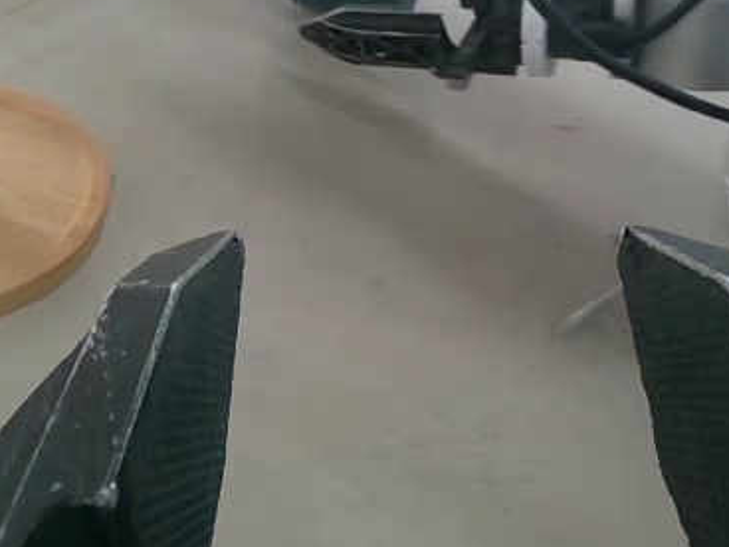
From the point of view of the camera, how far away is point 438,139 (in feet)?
1.279

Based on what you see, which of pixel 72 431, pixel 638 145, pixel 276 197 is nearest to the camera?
pixel 72 431

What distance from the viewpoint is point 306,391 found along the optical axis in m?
0.272

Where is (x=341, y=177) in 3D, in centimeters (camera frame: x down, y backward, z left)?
(-4.4, -35.3, 1.0)

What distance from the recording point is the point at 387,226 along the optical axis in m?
0.338

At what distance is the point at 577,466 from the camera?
274 mm

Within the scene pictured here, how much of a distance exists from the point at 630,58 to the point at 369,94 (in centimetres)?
13.4

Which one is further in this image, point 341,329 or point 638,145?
point 638,145

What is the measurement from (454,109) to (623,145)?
0.096 metres

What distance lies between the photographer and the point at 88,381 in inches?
2.66

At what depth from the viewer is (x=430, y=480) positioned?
0.258 metres

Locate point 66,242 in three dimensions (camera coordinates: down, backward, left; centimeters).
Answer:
(-1.1, -28.0, 10.7)

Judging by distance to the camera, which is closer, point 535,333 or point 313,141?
point 535,333

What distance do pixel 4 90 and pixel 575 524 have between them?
279 millimetres

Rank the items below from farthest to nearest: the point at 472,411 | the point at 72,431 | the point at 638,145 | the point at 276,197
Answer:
the point at 638,145
the point at 276,197
the point at 472,411
the point at 72,431

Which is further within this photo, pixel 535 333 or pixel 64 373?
pixel 535 333

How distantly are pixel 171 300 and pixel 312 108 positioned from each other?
1.053ft

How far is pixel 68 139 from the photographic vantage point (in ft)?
1.032

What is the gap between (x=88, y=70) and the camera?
1.202ft

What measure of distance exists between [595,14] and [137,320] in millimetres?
296

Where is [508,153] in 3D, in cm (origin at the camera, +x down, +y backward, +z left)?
(-6.1, -39.5, -7.3)

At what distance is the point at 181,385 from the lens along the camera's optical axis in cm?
7.4
